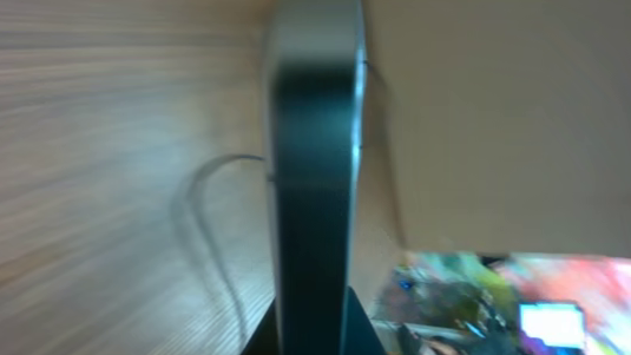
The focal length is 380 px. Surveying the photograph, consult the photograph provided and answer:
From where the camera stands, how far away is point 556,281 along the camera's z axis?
2.065m

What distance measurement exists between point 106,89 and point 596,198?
894mm

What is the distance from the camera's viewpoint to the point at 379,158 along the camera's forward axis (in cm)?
86.8

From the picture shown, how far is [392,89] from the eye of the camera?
2.879 ft

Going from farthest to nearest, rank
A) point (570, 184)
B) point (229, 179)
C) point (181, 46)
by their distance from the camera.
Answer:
point (570, 184), point (229, 179), point (181, 46)

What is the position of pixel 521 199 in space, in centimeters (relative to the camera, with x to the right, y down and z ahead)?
(46.0, 5.0, 84.6)

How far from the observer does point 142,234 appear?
0.359 meters

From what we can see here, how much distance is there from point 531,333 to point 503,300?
0.223m

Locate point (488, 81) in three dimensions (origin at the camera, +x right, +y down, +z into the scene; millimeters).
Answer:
(361, -199, 787)

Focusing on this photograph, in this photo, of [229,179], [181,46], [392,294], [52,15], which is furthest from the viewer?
[392,294]

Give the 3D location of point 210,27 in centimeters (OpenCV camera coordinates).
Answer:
(-12.1, -17.3, 43.7)

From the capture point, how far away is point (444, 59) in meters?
0.807

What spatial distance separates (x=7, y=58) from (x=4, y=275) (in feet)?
0.506

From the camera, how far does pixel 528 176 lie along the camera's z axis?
0.821 m

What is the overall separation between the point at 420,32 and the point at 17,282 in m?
0.789

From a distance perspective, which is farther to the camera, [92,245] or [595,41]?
[595,41]

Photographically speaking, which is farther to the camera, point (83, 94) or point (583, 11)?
point (583, 11)

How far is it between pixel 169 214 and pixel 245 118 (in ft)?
0.533

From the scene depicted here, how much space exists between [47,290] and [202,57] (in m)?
0.271

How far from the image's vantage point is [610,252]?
805 mm

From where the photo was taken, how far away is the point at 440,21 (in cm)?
78.0

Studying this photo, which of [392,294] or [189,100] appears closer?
[189,100]

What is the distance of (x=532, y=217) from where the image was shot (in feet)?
2.790
